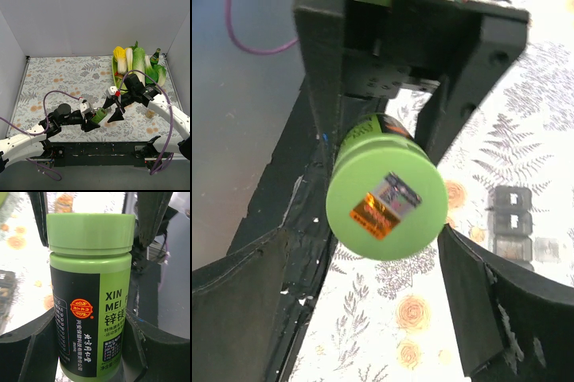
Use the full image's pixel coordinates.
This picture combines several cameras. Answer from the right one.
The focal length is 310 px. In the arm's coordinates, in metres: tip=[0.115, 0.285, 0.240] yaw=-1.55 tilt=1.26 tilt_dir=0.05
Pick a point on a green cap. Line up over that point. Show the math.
Green cap: at (386, 199)
Going straight down, the gripper lands at: (363, 234)
Offset right in the picture ≈ 0.012 m
Offset up in the picture ≈ 0.006 m
Picture right, in the arm's axes = (cos(yaw), sin(yaw)) = (cos(-1.55), sin(-1.55)) = (0.021, -1.000)
Picture up, in the arm's axes = (-sin(yaw), cos(yaw)) = (1.000, 0.021)
Move = offset right * picture right + offset up * picture up = 0.012 * (0.021, -1.000) + 0.006 * (1.000, 0.021) = (0.006, -0.012) m
Goal = tip + move = (0.115, 0.285) + (0.006, -0.012) = (0.121, 0.273) m
Distance to move = sqrt(0.006^2 + (-0.012)^2) = 0.013 m
Already lined up (within 0.02 m)? 0.013 < 0.02, so yes
